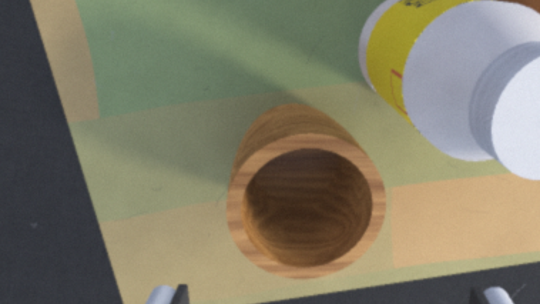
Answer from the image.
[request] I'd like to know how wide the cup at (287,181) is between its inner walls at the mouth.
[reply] 1.8 inches
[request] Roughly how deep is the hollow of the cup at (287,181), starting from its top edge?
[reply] 2.0 inches
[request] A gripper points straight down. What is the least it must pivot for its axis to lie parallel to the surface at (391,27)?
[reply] 0°
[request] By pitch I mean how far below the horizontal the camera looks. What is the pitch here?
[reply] 71°
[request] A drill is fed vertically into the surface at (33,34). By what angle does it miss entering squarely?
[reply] 1°
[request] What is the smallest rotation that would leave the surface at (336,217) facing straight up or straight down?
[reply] 86°
